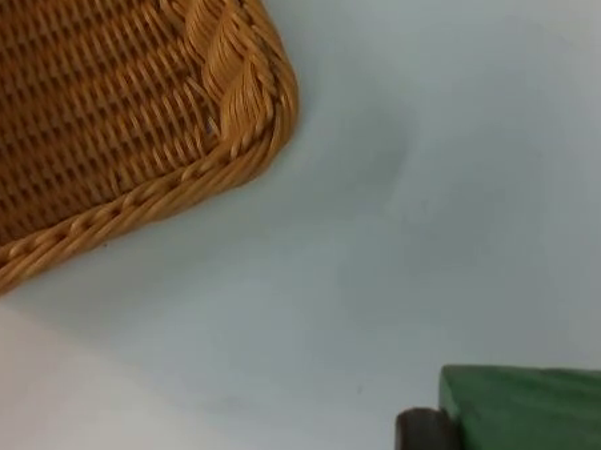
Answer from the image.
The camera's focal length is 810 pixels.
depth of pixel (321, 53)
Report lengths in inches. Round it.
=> approximately 16 in
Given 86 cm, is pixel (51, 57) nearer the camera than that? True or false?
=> true
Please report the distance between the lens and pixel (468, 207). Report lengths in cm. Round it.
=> approximately 37 cm
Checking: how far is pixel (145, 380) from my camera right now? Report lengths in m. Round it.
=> approximately 0.35 m
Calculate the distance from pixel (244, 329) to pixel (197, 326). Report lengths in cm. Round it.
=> approximately 2 cm
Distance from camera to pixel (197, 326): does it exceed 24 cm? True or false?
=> true
